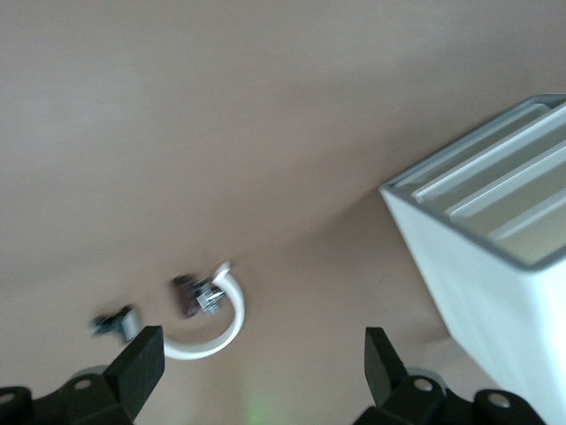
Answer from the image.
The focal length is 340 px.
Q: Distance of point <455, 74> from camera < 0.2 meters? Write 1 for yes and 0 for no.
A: 0
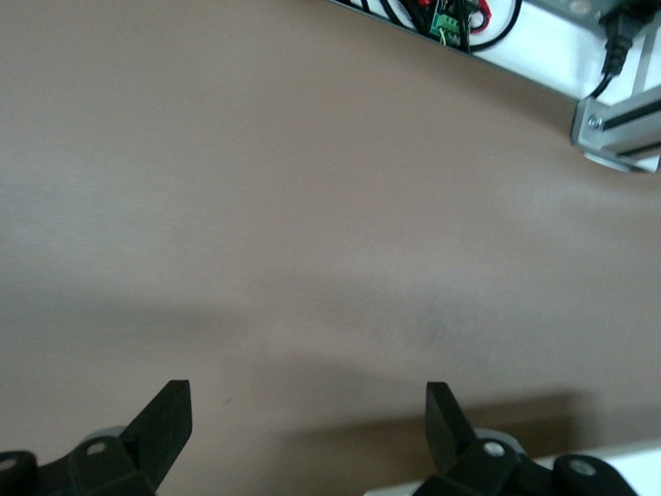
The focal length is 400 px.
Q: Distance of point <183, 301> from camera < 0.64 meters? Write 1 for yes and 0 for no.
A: 1
